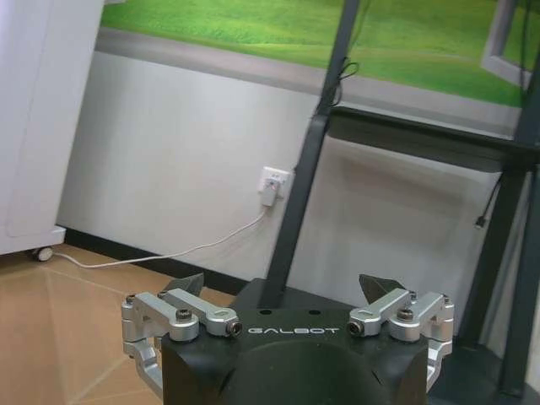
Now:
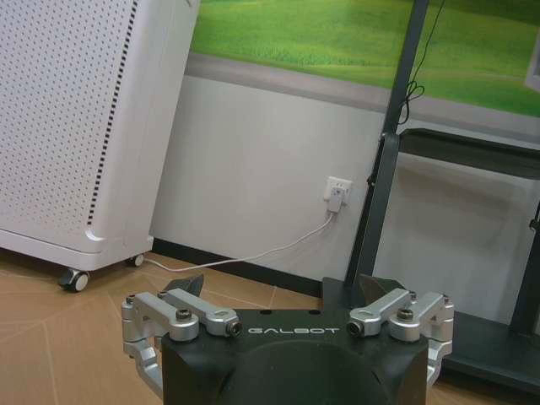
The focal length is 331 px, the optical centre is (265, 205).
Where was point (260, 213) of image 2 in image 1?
[190, 206]
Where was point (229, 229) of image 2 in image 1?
[157, 222]
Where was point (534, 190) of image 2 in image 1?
[489, 184]
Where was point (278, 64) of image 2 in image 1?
[211, 43]
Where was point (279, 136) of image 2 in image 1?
[212, 121]
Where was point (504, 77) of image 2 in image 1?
[457, 57]
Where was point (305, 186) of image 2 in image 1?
[238, 176]
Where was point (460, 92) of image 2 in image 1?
[409, 74]
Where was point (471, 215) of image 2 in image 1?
[420, 212]
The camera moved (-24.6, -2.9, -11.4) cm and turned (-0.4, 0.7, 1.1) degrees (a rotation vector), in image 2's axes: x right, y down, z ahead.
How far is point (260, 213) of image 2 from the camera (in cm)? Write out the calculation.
In image 1: (190, 206)
Lens distortion: small
With the camera's turn undone = (190, 206) rotated by (0.4, -0.7, -1.1) degrees = (186, 205)
Parallax in x = 186 − 260 = -74 px
Pixels from centre = 186 − 265 = -79 px
Depth = (focal length × move right − pixels from centre × move ahead) / parallax = (331 × (-24.6) − (-79) × (-11.4)) / (-74) = (-8142.6 − 900.6) / (-74) = -9043.2 / (-74) = 122.2 cm
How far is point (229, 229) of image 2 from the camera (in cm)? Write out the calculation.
In image 1: (157, 222)
Lens distortion: small
With the camera's turn undone = (157, 222) rotated by (0.4, -0.7, -1.1) degrees = (153, 222)
Parallax in x = 153 − 229 = -76 px
Pixels from centre = 153 − 265 = -112 px
Depth = (focal length × move right − pixels from centre × move ahead) / parallax = (331 × (-24.6) − (-112) × (-11.4)) / (-76) = (-8142.6 − 1276.8) / (-76) = -9419.4 / (-76) = 123.9 cm
